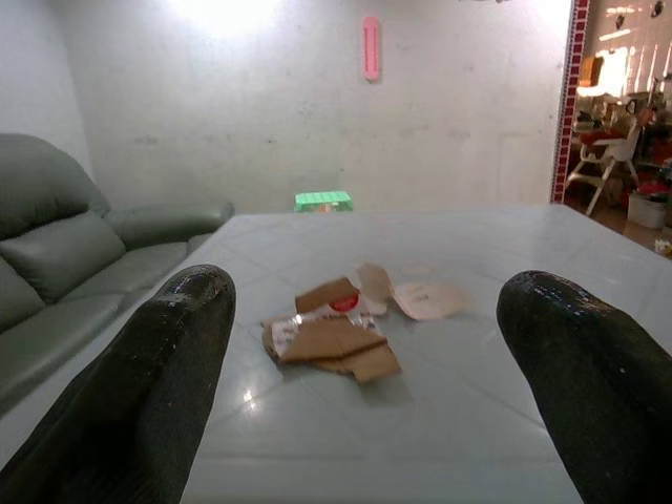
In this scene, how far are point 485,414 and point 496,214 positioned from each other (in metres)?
0.67

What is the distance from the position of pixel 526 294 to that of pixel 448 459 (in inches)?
9.22

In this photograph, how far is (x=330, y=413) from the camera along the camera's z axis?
0.34 m

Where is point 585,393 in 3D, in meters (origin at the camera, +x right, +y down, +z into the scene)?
(0.042, 0.024, 0.072)

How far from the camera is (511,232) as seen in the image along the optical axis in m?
0.82

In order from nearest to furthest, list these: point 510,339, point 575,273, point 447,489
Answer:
1. point 510,339
2. point 447,489
3. point 575,273

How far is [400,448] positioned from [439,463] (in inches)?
1.11

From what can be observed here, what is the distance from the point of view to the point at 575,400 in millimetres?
74

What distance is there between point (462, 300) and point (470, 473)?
26.5cm

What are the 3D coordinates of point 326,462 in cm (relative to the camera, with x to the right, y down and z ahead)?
(-0.7, 14.3, 29.1)

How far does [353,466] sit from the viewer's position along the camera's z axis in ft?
0.94

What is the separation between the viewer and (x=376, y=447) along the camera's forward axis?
300 millimetres

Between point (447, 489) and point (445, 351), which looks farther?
point (445, 351)

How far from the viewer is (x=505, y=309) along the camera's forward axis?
0.10 m

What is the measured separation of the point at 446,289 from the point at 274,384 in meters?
0.27

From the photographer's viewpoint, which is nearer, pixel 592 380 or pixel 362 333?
pixel 592 380

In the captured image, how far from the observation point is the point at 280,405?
0.35 metres

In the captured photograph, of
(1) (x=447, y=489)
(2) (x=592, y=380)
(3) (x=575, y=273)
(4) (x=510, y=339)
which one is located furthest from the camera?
(3) (x=575, y=273)

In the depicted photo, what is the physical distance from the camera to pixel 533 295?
0.09 meters

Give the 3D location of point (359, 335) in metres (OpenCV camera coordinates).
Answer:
(0.022, 0.082, 0.421)

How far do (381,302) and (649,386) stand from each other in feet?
1.48

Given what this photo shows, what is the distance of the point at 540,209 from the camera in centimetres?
93.8

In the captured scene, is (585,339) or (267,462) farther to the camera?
(267,462)
